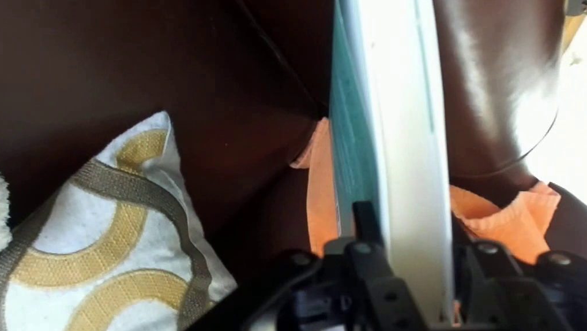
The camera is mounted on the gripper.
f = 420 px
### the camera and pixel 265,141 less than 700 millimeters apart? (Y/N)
Y.

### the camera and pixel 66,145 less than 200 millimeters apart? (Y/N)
N.

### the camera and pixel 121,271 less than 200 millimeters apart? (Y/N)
N.

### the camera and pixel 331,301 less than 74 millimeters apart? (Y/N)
N.

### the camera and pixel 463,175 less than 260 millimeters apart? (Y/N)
N.

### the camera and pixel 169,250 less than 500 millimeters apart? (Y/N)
Y.

